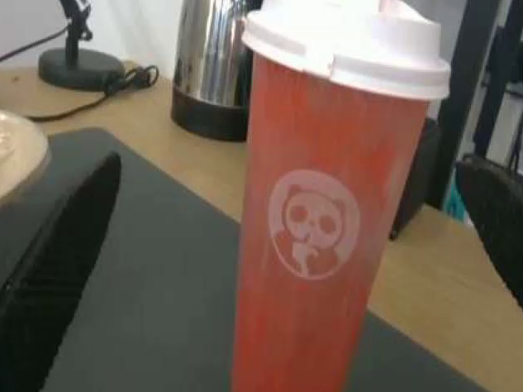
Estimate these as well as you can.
Which is the closer of the two, pixel (186, 74) or the white panda logo at (313, 233)?
Answer:
white panda logo at (313, 233)
Which is the closer of the two, pixel (6, 46) or pixel (291, 349)?
Answer:
pixel (291, 349)
Which is the closer of the two, pixel (107, 38) or pixel (311, 261)?
Answer:
pixel (311, 261)
Which is the closer of the two, pixel (448, 348) or pixel (26, 85)?
Answer:
pixel (448, 348)
Pixel (291, 349) and the white panda logo at (313, 233): distance? In centimeters, please. Leave out the unit.
Answer:
4.6
How far from pixel (26, 85) is pixel (107, 38)? In centimeters, please. Leave out the unit.
Answer:
37.1
